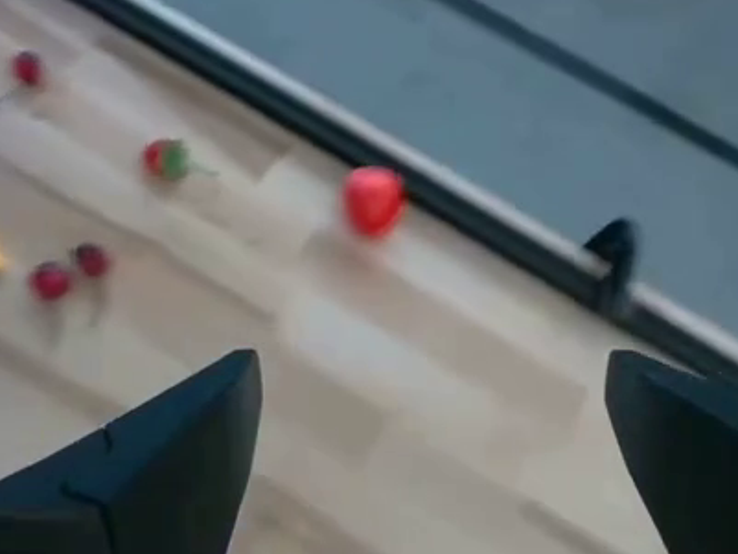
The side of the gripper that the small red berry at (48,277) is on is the left.
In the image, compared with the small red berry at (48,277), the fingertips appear lower.
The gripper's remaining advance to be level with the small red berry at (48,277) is 9.7 in.
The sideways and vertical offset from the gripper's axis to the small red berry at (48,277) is 8.8 in to the left and 3.0 in down.
